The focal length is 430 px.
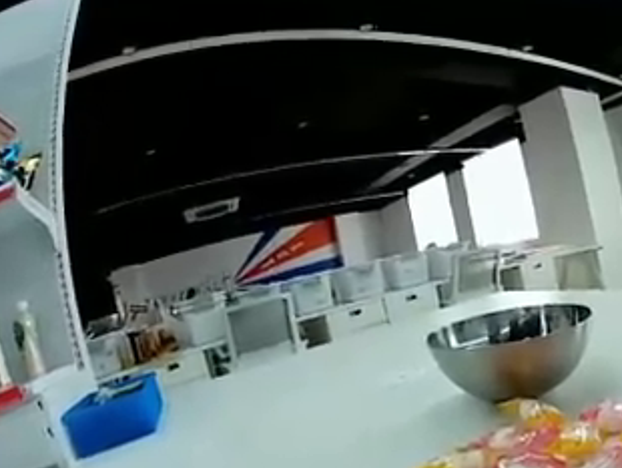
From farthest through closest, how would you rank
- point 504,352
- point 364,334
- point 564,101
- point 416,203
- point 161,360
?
1. point 416,203
2. point 564,101
3. point 161,360
4. point 364,334
5. point 504,352

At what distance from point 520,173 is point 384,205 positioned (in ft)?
7.339

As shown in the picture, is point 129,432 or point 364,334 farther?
point 364,334

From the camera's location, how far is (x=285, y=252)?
21.750 ft

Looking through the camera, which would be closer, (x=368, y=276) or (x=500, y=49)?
(x=368, y=276)

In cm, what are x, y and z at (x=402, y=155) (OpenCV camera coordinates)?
(114.2, -104.5, 545.4)

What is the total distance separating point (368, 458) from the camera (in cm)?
38.7

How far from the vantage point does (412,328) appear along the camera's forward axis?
1.133m

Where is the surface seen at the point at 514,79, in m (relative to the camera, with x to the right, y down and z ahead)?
(1.975, -1.752, 3.946)

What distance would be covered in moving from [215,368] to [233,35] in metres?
2.170

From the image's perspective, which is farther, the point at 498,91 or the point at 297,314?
the point at 498,91

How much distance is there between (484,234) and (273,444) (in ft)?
17.720

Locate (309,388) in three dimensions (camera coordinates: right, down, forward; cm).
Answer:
(-1.0, 28.2, 75.5)

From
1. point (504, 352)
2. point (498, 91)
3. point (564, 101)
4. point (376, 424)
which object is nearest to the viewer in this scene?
point (504, 352)

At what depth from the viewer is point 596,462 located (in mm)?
204

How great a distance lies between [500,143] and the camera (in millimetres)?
5046

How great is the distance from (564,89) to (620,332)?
14.218ft

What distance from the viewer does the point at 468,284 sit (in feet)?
9.461

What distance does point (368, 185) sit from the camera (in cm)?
637.3

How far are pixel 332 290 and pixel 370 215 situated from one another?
392.5cm

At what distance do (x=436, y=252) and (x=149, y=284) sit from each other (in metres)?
5.267

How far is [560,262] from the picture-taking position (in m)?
3.246

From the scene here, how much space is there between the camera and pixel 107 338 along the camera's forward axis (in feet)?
7.618
